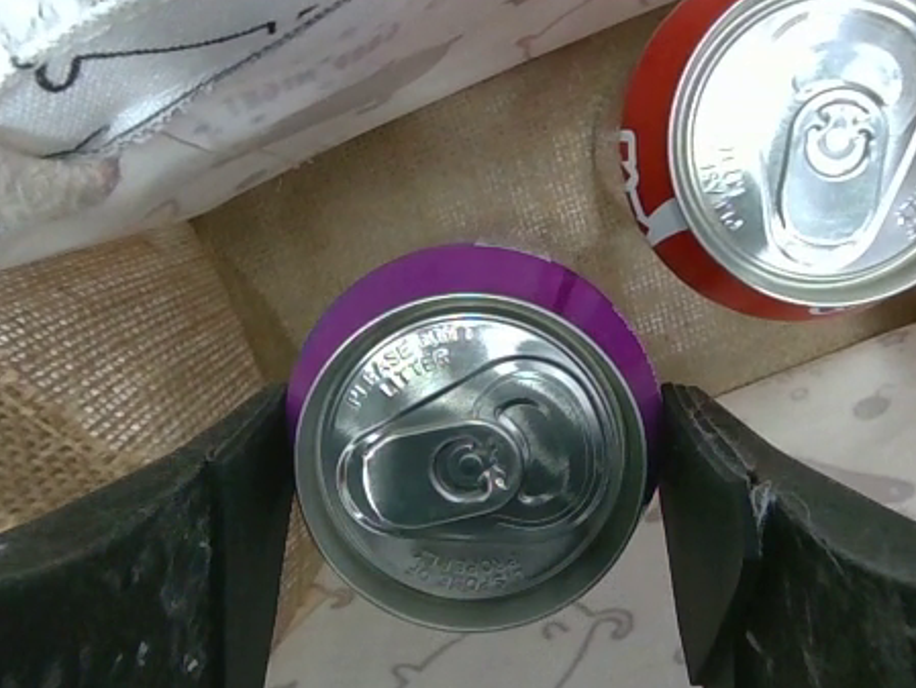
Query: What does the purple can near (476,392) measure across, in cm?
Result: Probably around 5.5 centimetres.
